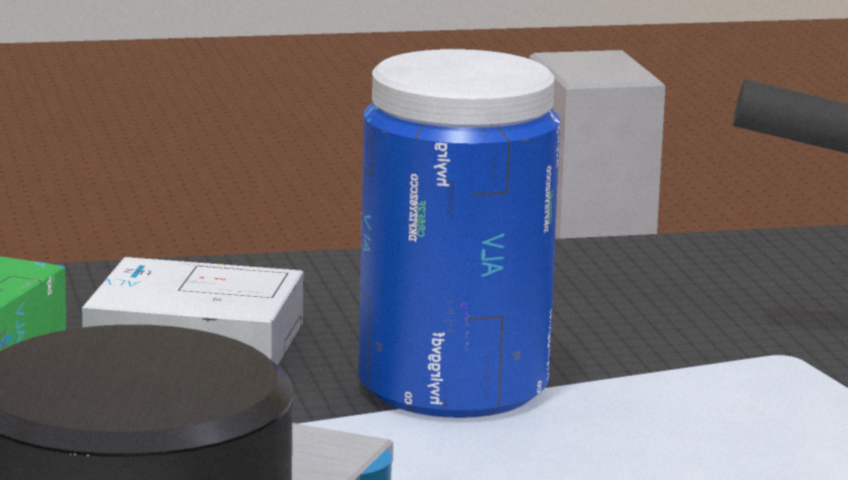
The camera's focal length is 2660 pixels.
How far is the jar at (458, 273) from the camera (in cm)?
114.5
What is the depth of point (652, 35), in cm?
565.4
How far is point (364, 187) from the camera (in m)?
1.132
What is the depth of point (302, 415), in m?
1.136
